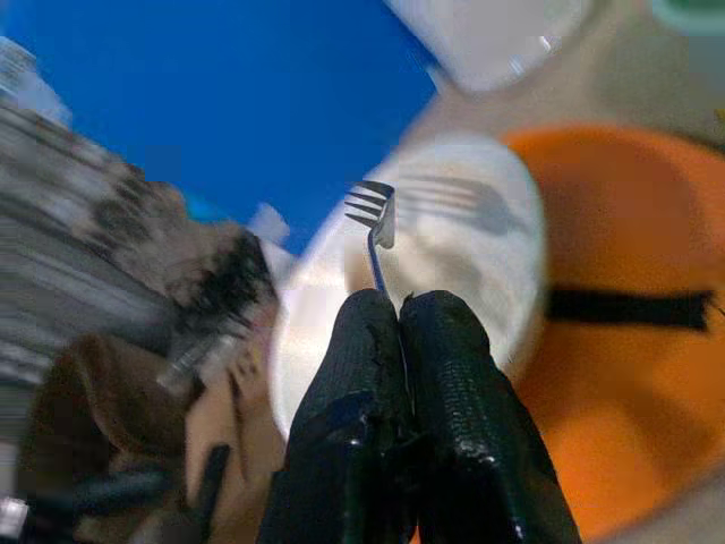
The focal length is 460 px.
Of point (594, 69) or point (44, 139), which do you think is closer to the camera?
point (594, 69)

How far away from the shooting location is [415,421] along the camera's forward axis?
6.7 centimetres

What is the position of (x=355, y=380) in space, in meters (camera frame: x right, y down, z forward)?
(-0.001, 0.016, 0.065)

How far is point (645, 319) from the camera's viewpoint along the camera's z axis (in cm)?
17.4

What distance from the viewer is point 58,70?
0.990 feet

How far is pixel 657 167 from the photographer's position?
193mm

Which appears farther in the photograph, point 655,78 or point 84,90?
point 84,90

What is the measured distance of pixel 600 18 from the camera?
27.3 centimetres

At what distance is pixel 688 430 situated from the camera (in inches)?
5.80

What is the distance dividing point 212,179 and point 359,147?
0.404 ft

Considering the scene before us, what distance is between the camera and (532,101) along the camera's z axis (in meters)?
0.29

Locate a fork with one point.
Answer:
(373,214)

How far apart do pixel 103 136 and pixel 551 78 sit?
1.017 feet

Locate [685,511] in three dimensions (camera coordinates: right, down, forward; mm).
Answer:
(102, 77, 144)

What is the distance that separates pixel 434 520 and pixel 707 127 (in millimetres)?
213

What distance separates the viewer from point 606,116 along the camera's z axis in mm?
242

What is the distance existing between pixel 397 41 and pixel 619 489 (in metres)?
0.32

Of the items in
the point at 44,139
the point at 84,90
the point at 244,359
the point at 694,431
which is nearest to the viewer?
the point at 694,431
